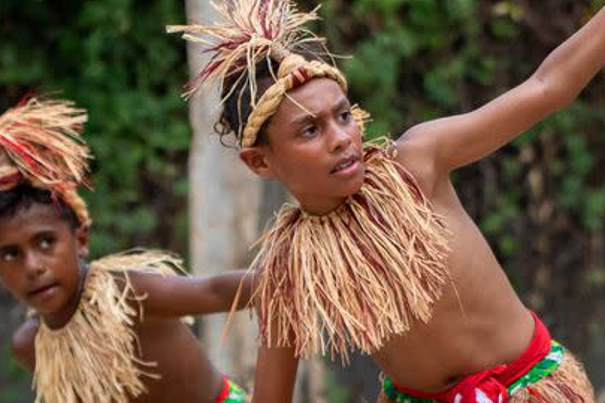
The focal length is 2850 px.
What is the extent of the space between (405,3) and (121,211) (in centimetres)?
124

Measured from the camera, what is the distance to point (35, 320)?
7227mm

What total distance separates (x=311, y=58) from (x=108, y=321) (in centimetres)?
147

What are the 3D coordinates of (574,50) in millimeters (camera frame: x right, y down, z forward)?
(505, -282, 5285)

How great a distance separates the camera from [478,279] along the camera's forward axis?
539cm

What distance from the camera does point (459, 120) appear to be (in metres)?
5.37

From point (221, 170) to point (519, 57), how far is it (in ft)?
8.04

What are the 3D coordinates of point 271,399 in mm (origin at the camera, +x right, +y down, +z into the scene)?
(-60, 379, 5445)

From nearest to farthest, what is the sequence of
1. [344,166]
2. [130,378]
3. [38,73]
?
[344,166] < [130,378] < [38,73]

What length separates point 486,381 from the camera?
17.6 ft

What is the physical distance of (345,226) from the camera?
209 inches

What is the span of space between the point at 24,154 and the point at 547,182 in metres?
4.23

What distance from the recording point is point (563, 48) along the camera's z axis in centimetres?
531

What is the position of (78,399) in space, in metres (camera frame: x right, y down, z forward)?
(-0.53, 0.47, 6.78)

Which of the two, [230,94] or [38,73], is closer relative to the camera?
[230,94]

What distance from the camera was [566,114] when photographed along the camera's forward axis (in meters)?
10.5

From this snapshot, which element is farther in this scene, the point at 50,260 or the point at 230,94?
the point at 50,260

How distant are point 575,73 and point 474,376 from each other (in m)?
0.60

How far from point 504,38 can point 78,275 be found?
3.97m

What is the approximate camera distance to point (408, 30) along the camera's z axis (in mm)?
10070

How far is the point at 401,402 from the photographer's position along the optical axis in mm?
5723

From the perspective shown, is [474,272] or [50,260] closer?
[474,272]

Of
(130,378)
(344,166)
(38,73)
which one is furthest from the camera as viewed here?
(38,73)
